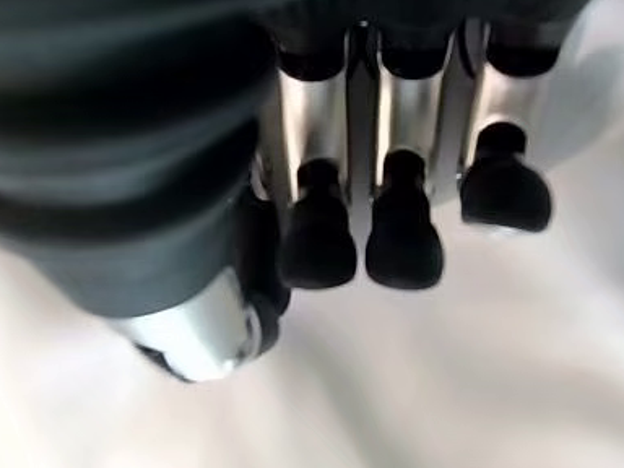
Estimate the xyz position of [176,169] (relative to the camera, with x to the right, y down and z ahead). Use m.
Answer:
(-0.018, -0.008, 0.069)

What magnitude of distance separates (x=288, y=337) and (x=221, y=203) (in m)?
0.123

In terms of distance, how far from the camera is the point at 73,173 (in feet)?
0.202

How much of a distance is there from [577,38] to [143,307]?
0.155 m

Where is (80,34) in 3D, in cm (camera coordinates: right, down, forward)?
(-2.2, -1.9, 5.2)

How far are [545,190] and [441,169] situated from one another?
0.028 metres

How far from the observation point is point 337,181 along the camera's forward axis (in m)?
0.123

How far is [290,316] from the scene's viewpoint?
189 mm

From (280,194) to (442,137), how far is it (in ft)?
0.138

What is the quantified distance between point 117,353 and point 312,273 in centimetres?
13.5

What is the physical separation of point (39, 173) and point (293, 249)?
57mm

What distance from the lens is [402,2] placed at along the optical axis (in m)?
0.084

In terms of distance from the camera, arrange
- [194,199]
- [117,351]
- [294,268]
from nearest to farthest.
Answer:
[194,199] < [294,268] < [117,351]

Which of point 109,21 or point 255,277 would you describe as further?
point 255,277

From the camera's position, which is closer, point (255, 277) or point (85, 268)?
point (85, 268)

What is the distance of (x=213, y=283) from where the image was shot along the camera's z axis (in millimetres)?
93

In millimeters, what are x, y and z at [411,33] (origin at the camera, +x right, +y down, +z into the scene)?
(20, -40, 105)

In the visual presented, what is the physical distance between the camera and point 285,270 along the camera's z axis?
4.31 inches

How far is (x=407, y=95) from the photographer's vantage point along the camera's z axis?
114 mm

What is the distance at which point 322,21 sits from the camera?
0.093 m

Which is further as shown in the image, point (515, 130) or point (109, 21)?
point (515, 130)

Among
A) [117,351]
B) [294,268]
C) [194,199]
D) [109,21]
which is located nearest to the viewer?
[109,21]

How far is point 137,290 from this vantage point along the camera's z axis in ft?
0.274
